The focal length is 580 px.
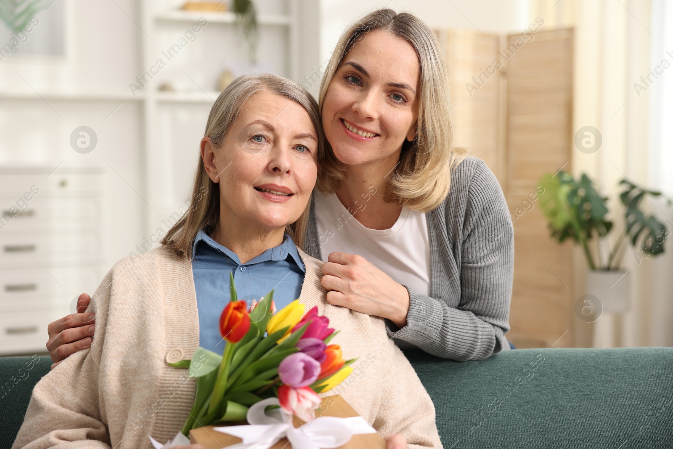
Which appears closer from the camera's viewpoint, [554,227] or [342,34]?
[342,34]

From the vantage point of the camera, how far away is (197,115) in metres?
4.55

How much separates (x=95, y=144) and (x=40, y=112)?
0.42 m

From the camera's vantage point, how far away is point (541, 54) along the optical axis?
405 cm

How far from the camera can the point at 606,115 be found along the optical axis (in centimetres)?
404

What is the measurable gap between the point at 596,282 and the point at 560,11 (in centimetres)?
209

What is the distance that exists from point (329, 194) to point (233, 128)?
1.38 ft

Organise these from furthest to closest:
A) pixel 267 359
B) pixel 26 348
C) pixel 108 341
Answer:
pixel 26 348 → pixel 108 341 → pixel 267 359

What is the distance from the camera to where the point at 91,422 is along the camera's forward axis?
3.92 ft

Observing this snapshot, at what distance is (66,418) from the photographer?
3.85 feet

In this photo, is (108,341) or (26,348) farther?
(26,348)

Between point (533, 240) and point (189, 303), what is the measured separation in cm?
347

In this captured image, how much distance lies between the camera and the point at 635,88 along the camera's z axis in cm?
388

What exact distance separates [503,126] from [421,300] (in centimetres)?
312

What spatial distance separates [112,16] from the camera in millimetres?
4258

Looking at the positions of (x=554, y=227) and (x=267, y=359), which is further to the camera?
(x=554, y=227)

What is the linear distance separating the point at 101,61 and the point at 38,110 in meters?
0.56

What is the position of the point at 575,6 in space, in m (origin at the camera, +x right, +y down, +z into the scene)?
(1.75, -1.59, 4.26)

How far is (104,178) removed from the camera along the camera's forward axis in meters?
3.72

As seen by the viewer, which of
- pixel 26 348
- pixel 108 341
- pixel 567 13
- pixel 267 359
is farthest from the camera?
pixel 567 13

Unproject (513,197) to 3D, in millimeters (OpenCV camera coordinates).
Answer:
(1295, -197, 4273)

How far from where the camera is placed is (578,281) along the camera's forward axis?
166 inches

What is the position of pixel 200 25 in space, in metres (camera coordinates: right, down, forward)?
(-1.04, -1.52, 4.46)
